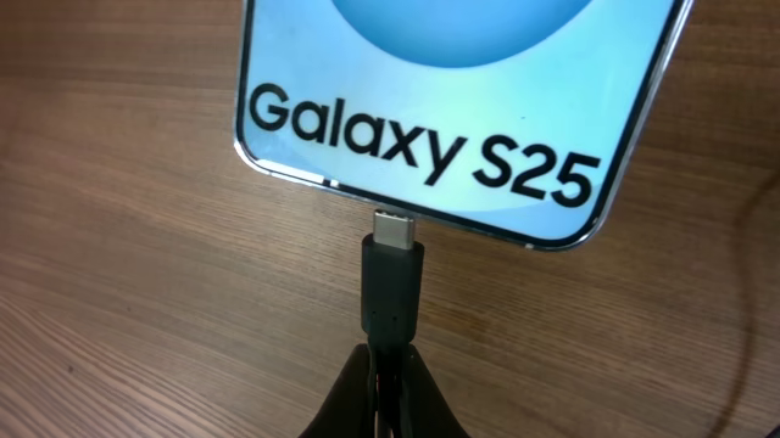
Query: In order to align with the phone at (453, 108), should the arm translate left or right? Reply in plain English.
Result: From the hand's current position, the phone at (453, 108) is to the right.
Query: In the end effector frame, what up/down move lines me up with the phone at (453, 108) (centimetres)? Reply in plain English.
Result: To line the gripper up with the phone at (453, 108) in its own frame, it must move 6.1 cm up.
Query: The phone at (453, 108) is how far from the camera (centimetres)? Reply in plain English.
Result: Judging by eye, the phone at (453, 108) is 6.1 cm from the camera.
